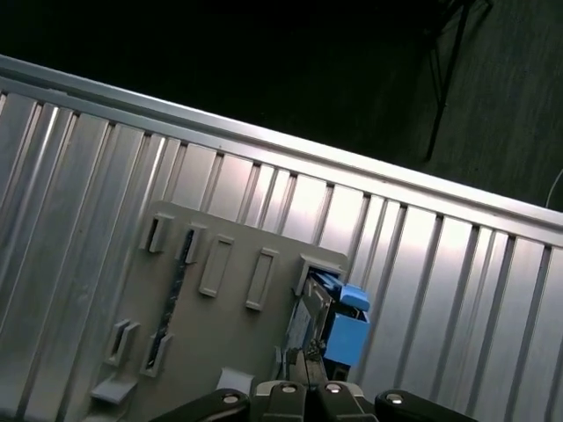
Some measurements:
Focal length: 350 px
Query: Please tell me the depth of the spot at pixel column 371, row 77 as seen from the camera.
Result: 120.3 centimeters.
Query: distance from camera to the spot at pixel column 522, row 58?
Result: 123.9 centimeters.
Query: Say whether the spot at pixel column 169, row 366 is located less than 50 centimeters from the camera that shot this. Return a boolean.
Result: True
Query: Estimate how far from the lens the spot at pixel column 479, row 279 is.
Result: 35.9 centimeters.
